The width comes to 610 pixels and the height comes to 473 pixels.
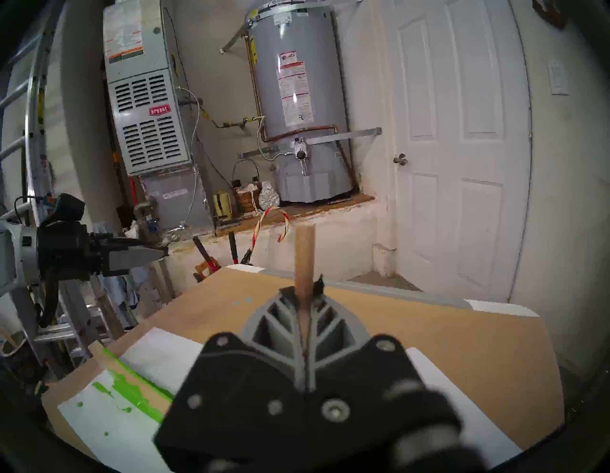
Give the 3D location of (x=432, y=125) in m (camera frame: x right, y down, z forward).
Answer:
(0.669, -0.542, 1.109)

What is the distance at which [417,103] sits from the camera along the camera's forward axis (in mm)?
1156

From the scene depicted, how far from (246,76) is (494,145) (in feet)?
6.087

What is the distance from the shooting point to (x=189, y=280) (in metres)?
1.411

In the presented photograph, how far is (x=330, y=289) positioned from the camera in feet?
1.391

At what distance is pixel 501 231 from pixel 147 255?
3.986 ft

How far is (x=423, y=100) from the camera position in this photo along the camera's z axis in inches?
43.71

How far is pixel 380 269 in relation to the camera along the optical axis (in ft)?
5.840

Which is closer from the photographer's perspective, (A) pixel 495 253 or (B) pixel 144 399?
(B) pixel 144 399

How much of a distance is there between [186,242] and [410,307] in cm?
141.5

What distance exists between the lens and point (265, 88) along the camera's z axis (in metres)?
1.513

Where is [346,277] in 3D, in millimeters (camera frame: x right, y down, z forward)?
(348, 361, 1805)

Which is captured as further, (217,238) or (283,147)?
(283,147)

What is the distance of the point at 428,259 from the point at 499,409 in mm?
1322

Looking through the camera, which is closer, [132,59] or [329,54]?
[132,59]

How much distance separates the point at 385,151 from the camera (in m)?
1.479

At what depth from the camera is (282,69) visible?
1.413m

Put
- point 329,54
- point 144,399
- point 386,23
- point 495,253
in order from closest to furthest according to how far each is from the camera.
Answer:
1. point 144,399
2. point 495,253
3. point 386,23
4. point 329,54

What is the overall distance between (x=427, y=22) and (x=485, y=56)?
1.254ft

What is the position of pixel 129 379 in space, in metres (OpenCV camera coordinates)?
(-0.210, 0.182, 0.235)

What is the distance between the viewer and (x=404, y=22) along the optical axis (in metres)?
1.019

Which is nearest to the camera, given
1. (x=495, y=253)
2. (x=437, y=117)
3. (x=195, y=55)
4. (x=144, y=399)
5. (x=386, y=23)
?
(x=144, y=399)

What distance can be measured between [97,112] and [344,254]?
2.048m
